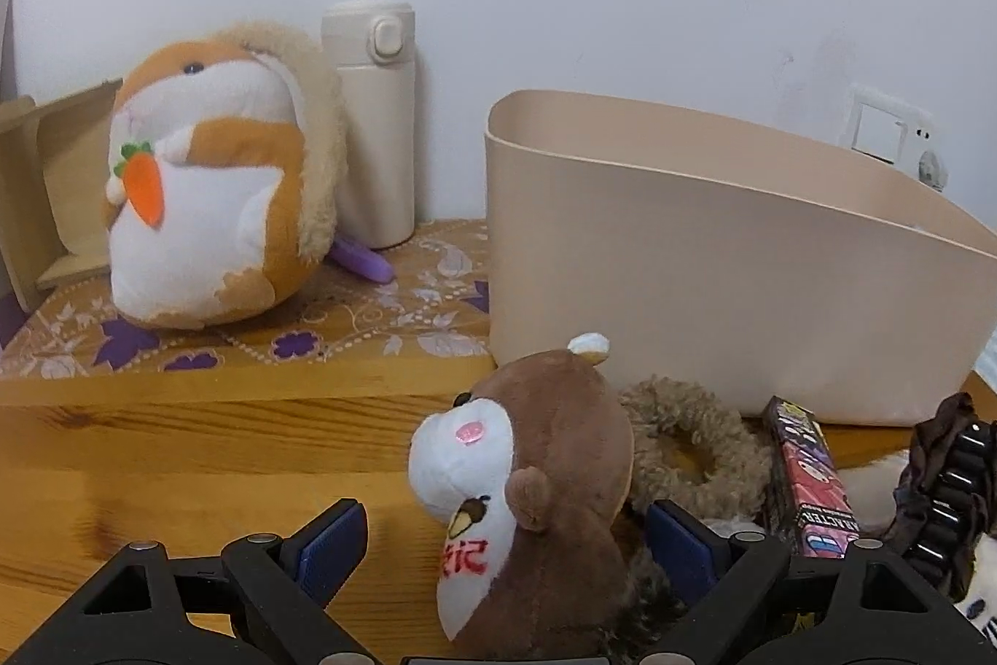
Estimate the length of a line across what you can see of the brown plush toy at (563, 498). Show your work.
Physical span ~ 5.3 cm
Edge pixels: (448, 524), (628, 485)
Span in the image = sqrt((628 - 448)**2 + (524 - 485)**2) = 184 px
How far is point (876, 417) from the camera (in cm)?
24.7
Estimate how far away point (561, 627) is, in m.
0.120
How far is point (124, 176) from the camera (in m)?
0.217
